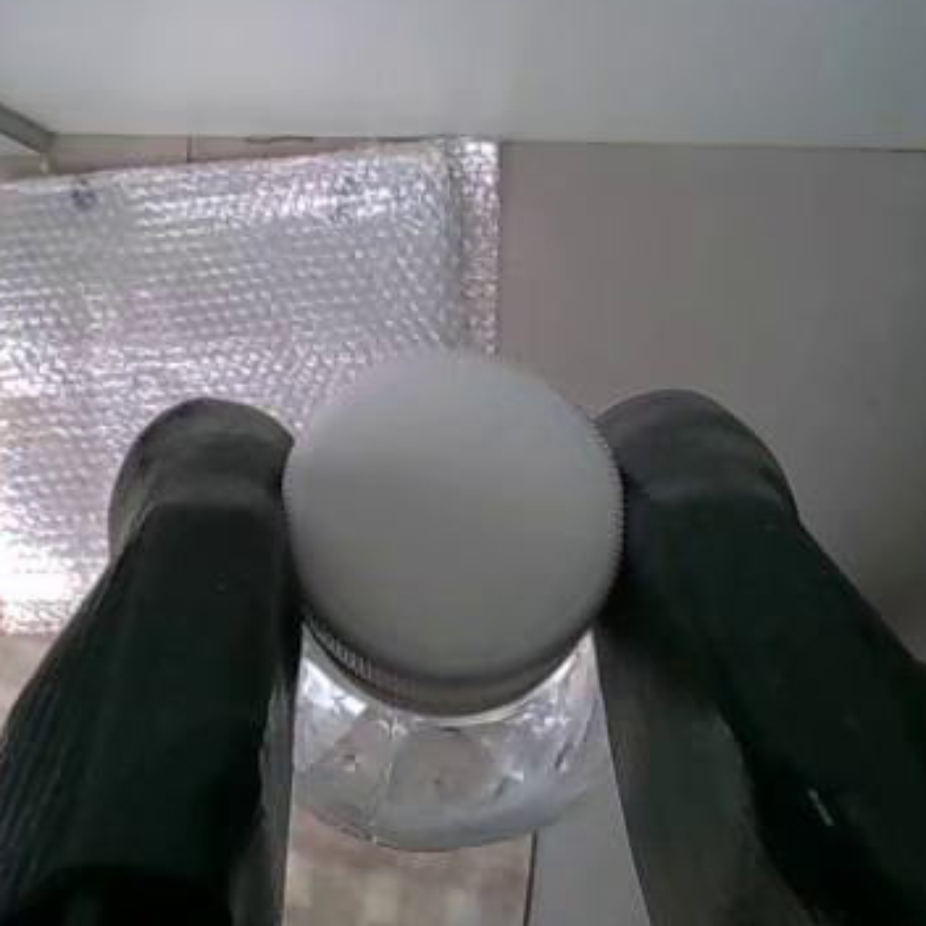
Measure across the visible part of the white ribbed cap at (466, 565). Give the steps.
Real size: about 2.8 cm
Opposite edges: (421, 356), (496, 703)
Size in the image = sqrt((496 - 421)^2 + (703 - 356)^2) = 355 px
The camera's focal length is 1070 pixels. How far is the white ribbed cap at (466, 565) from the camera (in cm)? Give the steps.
Depth = focal length * real size / size in the image = 1070 * 2.8 / 355 = 8.4 cm
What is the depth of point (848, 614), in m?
0.07
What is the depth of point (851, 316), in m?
0.59
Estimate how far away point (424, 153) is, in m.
0.63
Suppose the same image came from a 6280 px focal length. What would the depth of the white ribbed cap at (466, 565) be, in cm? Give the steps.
Depth = focal length * real size / size in the image = 6280 * 2.8 / 355 = 49.5 cm
